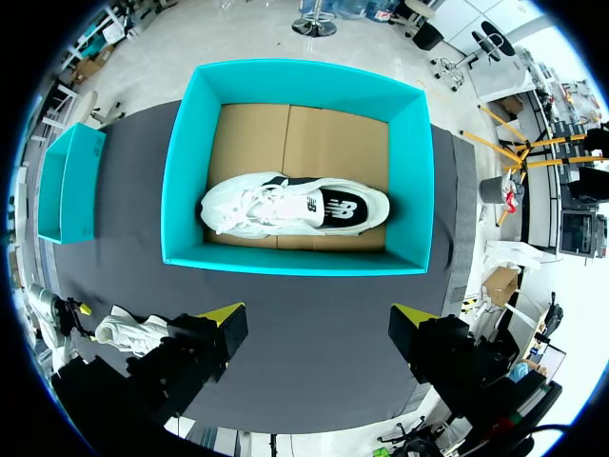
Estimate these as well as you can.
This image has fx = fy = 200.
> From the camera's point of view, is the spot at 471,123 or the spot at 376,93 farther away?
the spot at 471,123
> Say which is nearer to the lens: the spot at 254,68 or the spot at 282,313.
the spot at 254,68
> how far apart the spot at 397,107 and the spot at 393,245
roughly 264 millimeters
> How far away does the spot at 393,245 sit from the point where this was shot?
roughly 357 millimeters
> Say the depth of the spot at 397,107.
roughly 298 millimeters
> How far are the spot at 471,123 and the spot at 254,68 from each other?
roughly 2063 millimeters
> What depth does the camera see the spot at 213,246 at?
roughly 313 millimeters
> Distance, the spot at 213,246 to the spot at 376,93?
roughly 384 millimeters
